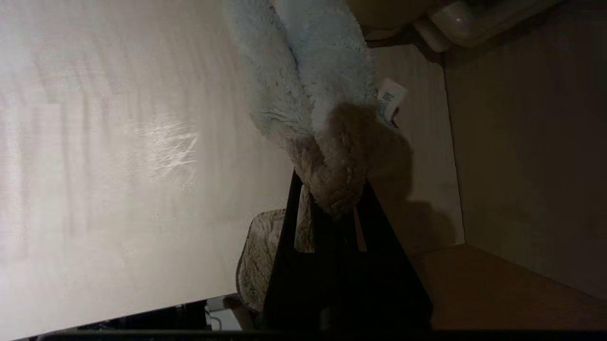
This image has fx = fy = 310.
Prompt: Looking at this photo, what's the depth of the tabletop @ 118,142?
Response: Looks like 28.7 cm.

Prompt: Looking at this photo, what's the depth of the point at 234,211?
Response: Looks like 30.1 cm.

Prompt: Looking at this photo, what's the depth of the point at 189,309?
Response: Looks like 30.1 cm.

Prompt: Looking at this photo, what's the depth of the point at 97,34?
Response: Looks like 28.3 cm.

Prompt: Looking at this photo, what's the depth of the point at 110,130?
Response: Looks like 28.6 cm.

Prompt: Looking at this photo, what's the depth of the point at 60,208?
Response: Looks like 28.1 cm.

